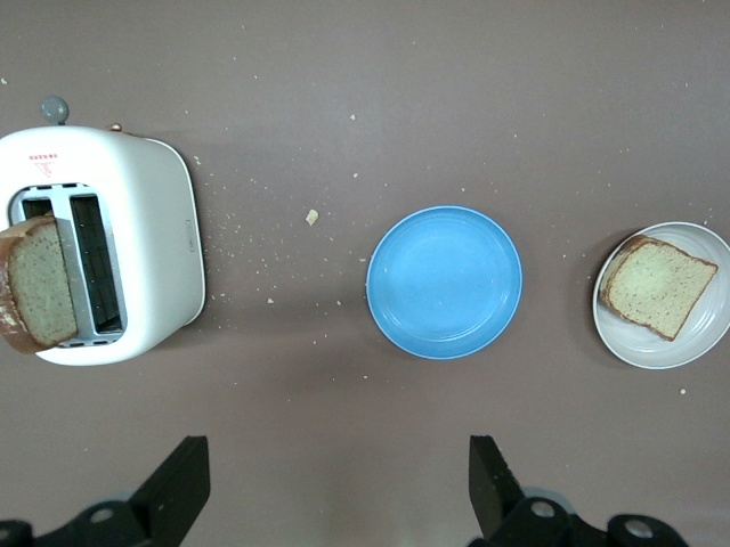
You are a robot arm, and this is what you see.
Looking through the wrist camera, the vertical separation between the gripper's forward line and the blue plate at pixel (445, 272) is 3.3 cm up.
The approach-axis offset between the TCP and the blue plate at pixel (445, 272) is 41.9 cm.
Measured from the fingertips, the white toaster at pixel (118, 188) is 34.6 cm away.
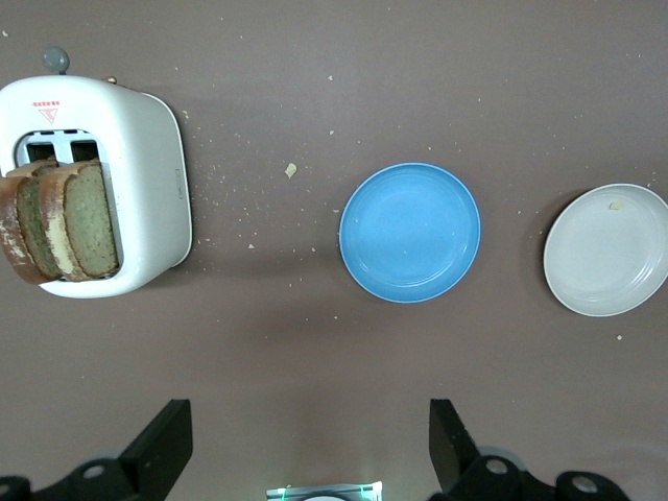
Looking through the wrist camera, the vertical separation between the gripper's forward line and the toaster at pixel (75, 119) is 17.3 cm up.
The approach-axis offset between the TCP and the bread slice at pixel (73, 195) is 19.5 cm.
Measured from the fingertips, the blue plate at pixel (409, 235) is 44.6 cm away.
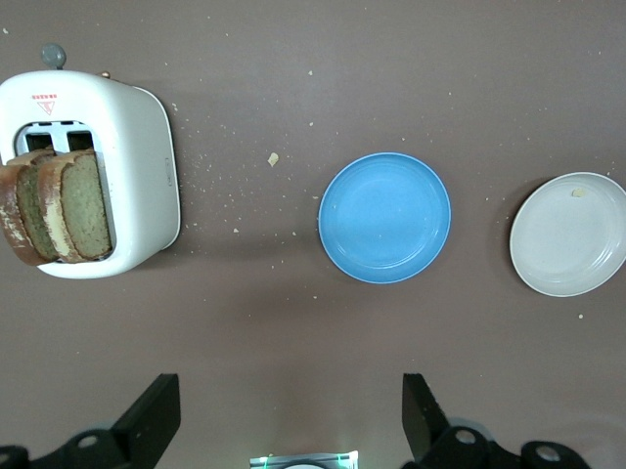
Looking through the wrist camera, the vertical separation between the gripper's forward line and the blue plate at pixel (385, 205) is 7.6 cm up.
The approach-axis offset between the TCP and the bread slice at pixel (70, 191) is 19.6 cm.
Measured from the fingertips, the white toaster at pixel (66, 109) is 38.2 cm away.
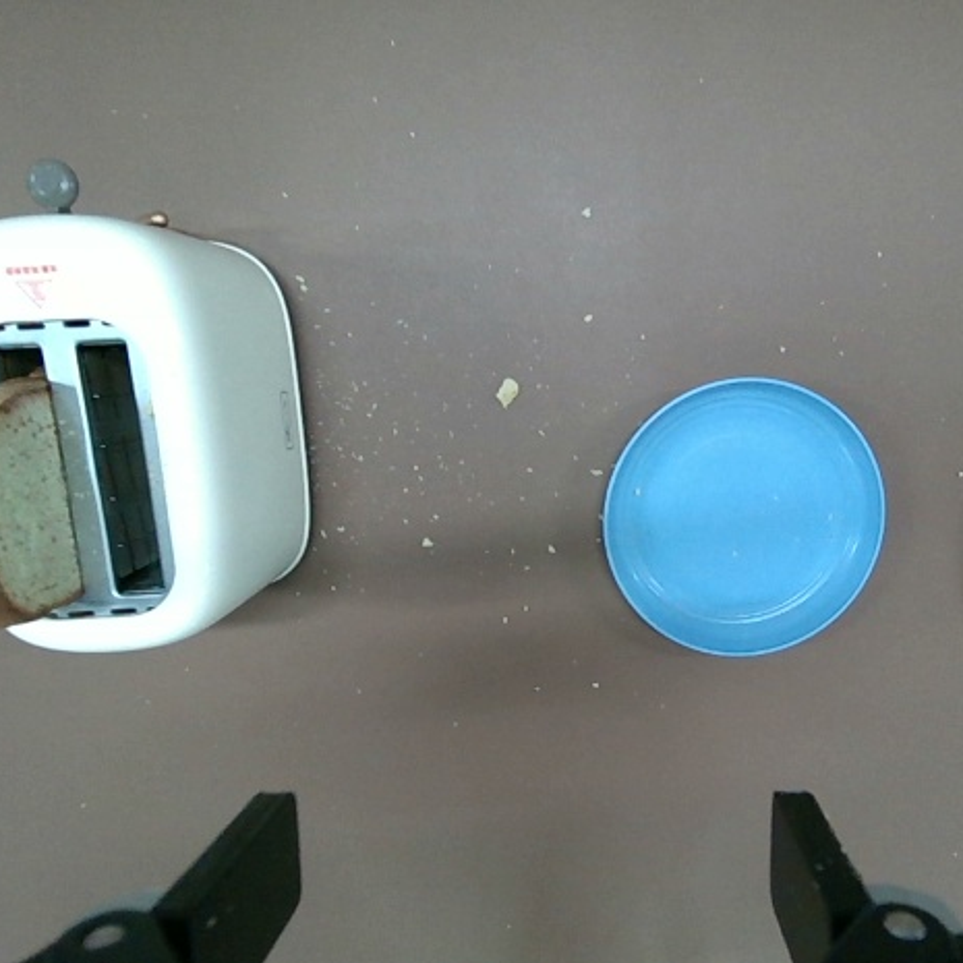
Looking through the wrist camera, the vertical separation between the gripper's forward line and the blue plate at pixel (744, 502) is 2.9 cm up.
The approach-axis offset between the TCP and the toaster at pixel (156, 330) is 24.0 cm.
